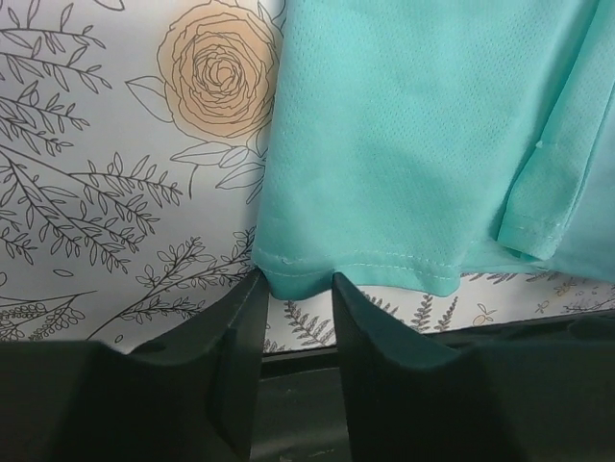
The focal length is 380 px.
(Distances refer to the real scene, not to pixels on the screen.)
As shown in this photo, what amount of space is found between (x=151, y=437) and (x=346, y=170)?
108 mm

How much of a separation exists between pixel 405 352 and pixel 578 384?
4.2cm

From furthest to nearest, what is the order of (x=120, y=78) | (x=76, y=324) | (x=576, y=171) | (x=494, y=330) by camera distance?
(x=494, y=330), (x=576, y=171), (x=76, y=324), (x=120, y=78)

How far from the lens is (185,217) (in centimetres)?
13.0

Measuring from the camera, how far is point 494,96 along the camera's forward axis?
0.139 m

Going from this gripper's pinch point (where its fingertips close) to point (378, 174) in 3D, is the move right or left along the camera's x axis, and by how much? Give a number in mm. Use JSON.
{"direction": "right", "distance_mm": 30}

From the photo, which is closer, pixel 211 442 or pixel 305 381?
pixel 211 442

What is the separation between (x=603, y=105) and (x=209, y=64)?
0.487 ft

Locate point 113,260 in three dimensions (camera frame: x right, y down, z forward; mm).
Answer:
(-63, 9, 128)

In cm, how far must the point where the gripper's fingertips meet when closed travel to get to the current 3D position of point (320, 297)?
2.3

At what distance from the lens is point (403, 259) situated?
159 mm

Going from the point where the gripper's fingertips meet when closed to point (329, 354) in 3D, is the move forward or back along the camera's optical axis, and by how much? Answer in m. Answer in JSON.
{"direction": "forward", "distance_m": 0.037}

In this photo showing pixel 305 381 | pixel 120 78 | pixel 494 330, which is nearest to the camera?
pixel 120 78

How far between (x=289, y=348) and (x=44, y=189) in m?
0.116

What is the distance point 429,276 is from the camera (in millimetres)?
164

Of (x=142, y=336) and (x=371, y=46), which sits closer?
(x=371, y=46)

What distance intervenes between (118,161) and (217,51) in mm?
45

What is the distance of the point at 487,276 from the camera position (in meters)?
0.200

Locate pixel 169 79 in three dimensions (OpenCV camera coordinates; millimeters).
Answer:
(-38, -45, 110)

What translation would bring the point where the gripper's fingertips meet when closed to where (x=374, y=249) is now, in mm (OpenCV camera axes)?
(32, -12, 5)

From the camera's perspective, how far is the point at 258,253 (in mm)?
133

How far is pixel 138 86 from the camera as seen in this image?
0.354ft

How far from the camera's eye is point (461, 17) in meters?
0.126

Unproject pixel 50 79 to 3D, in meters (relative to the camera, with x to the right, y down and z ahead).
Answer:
(-0.067, -0.042, 0.100)

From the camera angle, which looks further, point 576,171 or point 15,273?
point 576,171

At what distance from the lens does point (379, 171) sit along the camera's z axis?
5.49 inches

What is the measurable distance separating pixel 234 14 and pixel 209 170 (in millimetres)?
47
